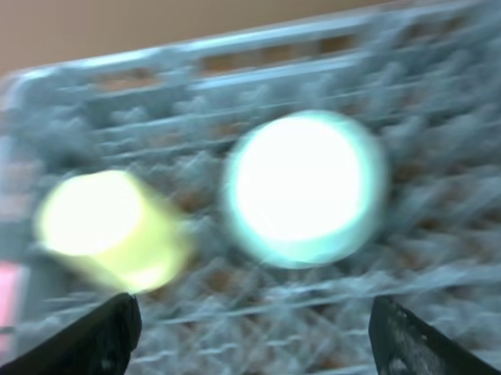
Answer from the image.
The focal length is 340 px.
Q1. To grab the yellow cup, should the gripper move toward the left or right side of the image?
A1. Left.

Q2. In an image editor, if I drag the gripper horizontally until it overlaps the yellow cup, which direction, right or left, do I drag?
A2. Left.

